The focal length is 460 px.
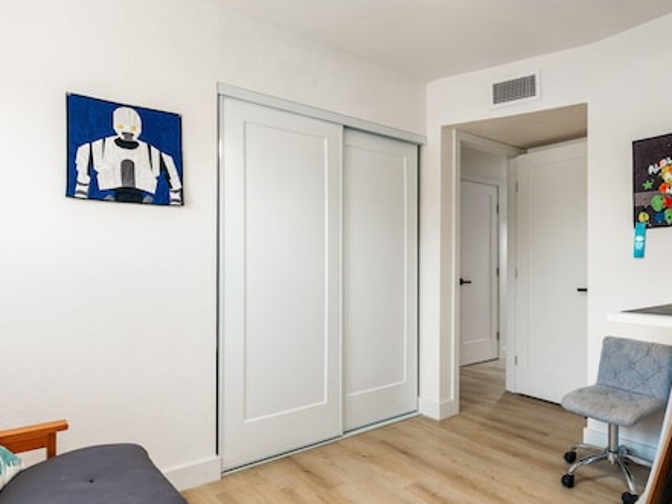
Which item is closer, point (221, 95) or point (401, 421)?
point (221, 95)

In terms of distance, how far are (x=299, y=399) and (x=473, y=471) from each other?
1.11 m

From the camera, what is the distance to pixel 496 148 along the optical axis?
150 inches

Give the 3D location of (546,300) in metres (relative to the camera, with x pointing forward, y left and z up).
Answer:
(3.70, -1.76, -0.41)

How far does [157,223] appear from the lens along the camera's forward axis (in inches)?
95.5

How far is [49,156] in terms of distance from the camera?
7.15 feet

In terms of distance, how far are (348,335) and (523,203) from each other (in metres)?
1.97

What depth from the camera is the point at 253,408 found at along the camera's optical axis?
2.75 metres

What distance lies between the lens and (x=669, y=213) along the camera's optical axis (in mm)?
2343

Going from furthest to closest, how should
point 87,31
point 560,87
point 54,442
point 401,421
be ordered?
point 401,421
point 560,87
point 87,31
point 54,442

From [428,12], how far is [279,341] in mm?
2044

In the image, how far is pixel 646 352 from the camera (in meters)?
2.38

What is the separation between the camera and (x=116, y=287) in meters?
2.32

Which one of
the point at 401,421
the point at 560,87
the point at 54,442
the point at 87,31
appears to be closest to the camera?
the point at 54,442

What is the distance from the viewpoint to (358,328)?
323 cm

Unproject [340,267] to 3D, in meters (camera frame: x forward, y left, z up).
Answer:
(3.07, -0.04, -0.10)

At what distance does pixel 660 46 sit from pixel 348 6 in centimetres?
174

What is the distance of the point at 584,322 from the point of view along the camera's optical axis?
3420 mm

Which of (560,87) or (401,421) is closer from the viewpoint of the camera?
(560,87)

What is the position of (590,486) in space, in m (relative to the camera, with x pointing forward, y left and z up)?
(2.29, -1.34, -1.23)

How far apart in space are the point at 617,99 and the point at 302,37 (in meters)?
1.93

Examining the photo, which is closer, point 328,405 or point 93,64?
point 93,64

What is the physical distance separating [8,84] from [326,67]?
164 cm
